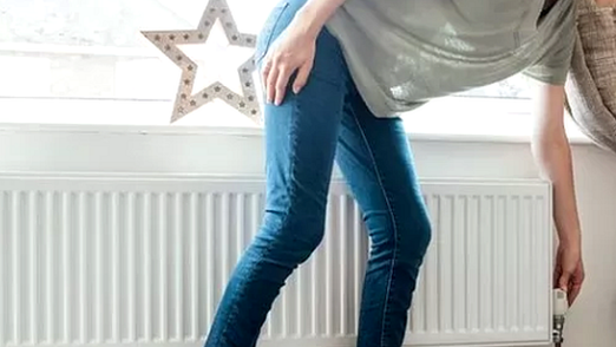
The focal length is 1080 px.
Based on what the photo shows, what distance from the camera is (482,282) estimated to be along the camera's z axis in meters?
2.23

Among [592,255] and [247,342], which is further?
[592,255]

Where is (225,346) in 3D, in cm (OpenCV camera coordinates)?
(-14, 29, 182)

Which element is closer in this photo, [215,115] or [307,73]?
[307,73]

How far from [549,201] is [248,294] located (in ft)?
2.50

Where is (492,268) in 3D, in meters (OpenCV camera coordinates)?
(0.39, 0.20, 2.24)

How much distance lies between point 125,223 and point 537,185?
85cm

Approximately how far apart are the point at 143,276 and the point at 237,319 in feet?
1.02

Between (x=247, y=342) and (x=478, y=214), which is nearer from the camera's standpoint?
(x=247, y=342)

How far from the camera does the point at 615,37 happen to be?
7.55 ft

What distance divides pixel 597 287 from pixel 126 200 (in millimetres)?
1075

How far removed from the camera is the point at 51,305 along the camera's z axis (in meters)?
2.02

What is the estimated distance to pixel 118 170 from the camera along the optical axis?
7.10ft

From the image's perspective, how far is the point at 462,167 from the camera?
2.33m

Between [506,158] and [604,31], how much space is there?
0.35 meters

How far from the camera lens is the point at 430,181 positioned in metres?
2.20

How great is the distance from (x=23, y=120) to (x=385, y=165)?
28.1 inches

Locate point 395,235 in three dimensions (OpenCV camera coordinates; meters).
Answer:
(0.16, 0.12, 1.99)

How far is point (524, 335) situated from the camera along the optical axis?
2.24m

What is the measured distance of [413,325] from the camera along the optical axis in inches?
86.3

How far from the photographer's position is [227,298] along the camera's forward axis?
1847 millimetres
